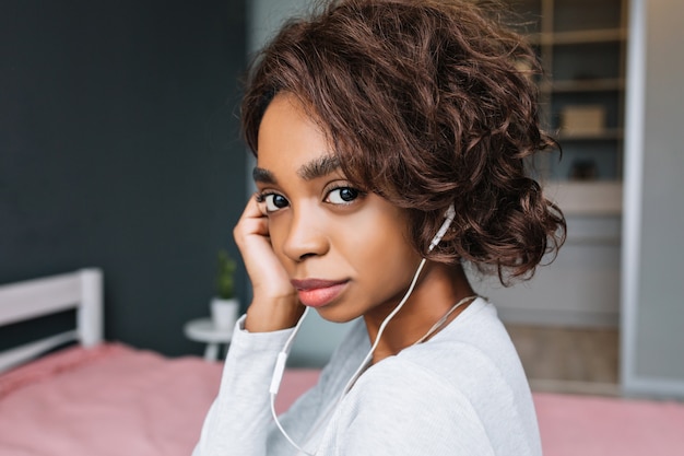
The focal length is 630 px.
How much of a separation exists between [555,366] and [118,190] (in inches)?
100

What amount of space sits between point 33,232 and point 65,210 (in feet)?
0.46

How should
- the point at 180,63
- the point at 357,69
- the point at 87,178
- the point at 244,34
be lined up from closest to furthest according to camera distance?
1. the point at 357,69
2. the point at 87,178
3. the point at 180,63
4. the point at 244,34

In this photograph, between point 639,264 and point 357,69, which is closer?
point 357,69

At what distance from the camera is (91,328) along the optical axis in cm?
200

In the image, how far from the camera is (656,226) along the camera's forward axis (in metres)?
2.91

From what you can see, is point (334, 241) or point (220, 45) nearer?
point (334, 241)

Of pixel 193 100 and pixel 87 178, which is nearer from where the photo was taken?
pixel 87 178

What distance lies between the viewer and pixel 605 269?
4.35 metres

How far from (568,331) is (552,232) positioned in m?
3.86

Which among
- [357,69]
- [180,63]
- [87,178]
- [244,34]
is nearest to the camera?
[357,69]

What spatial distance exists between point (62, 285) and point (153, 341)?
756mm

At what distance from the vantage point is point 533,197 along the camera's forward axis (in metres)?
0.70

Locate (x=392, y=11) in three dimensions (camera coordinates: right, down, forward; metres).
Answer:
(0.05, -0.23, 0.66)

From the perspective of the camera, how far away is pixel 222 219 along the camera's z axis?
3.10m

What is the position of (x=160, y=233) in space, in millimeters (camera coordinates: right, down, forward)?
(-742, 22, 2566)

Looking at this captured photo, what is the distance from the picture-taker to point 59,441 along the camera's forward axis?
1.22 meters

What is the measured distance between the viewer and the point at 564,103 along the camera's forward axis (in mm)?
4859

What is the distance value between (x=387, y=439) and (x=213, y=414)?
0.37 m

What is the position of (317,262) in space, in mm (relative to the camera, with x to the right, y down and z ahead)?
(-24, 34, 617)

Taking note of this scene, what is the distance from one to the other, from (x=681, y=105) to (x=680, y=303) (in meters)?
0.90

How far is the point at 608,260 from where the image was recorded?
4.33m

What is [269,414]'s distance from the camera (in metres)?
0.79
